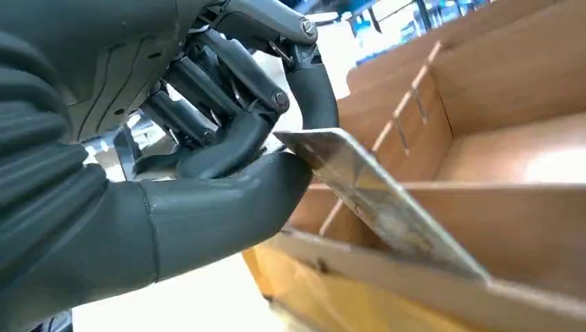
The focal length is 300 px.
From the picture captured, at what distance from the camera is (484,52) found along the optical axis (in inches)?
5.87

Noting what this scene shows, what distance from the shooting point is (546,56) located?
0.443 ft

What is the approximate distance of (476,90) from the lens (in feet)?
0.526

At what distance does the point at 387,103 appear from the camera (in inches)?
7.80

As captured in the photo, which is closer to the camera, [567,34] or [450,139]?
[567,34]

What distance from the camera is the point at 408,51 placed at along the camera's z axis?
0.635ft

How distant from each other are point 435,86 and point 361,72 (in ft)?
0.222

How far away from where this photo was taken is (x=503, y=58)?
0.478 feet

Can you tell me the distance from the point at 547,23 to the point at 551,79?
25mm

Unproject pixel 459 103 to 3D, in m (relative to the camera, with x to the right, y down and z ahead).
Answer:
(0.091, -0.039, 0.170)

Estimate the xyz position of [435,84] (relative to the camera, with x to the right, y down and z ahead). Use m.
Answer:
(0.078, -0.050, 0.171)

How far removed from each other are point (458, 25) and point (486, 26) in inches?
0.57

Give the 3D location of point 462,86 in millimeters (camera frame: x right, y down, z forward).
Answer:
(90, -47, 164)

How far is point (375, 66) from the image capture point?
0.704ft

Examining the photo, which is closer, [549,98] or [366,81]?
[549,98]

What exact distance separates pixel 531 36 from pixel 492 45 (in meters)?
0.015

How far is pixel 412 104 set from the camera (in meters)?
0.154

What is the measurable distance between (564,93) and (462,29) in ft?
0.202

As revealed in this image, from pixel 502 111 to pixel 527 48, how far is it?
0.105 feet

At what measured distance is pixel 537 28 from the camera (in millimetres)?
132
